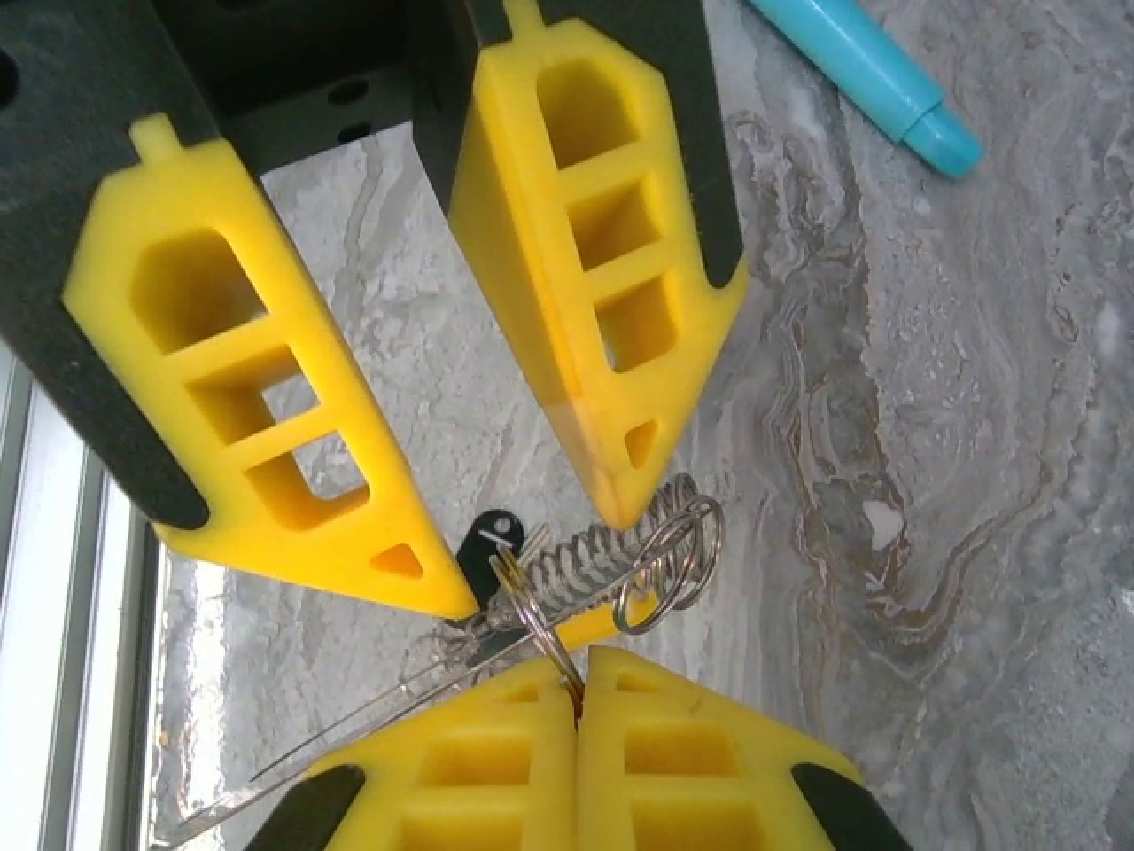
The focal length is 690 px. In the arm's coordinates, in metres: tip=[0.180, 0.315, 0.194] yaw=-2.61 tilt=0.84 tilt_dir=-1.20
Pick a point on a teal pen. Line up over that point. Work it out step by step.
Teal pen: at (837, 34)
Spot straight below the gripper: (493, 701)
Gap right in the picture: about 0.169 m
Gap up in the picture: about 0.321 m
Picture right, in the arm's axes = (cos(yaw), sin(yaw)) = (cos(-2.61), sin(-2.61)) = (-0.862, -0.507)
Picture up, in the arm's axes = (-sin(yaw), cos(yaw)) = (0.507, -0.862)
Move = gap right * picture right + gap up * picture up = 0.169 * (-0.862, -0.507) + 0.321 * (0.507, -0.862) = (0.017, -0.362) m
New position = tip + move = (0.180, 0.315) + (0.017, -0.362) = (0.197, -0.047) m
Distance to move = sqrt(0.017^2 + (-0.362)^2) = 0.362 m
Already lined up (within 0.02 m)? 0.362 >= 0.02, so no
